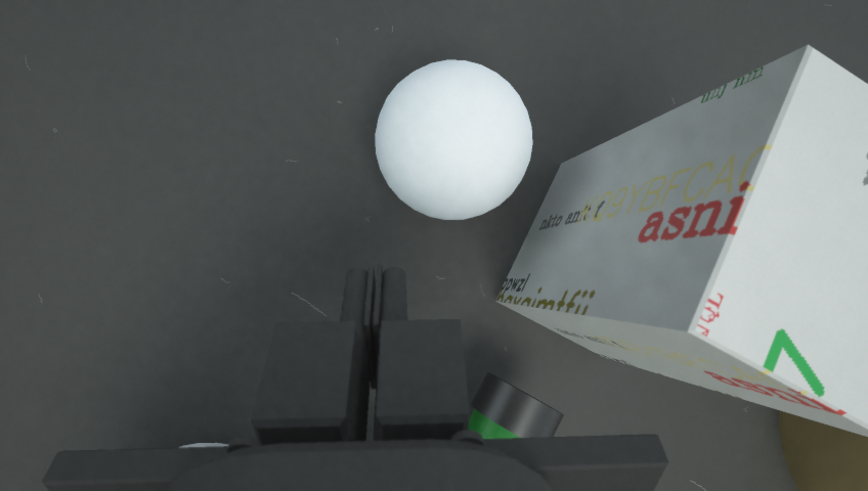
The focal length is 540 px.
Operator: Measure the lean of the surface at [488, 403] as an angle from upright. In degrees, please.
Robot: 29°
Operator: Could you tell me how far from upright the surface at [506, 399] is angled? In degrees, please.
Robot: 49°
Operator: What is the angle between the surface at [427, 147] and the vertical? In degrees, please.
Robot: 54°
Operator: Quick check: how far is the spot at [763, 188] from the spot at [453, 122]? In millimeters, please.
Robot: 89 millimeters
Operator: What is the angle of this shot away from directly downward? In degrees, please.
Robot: 11°
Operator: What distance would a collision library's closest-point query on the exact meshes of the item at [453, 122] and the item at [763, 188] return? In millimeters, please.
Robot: 20 millimeters
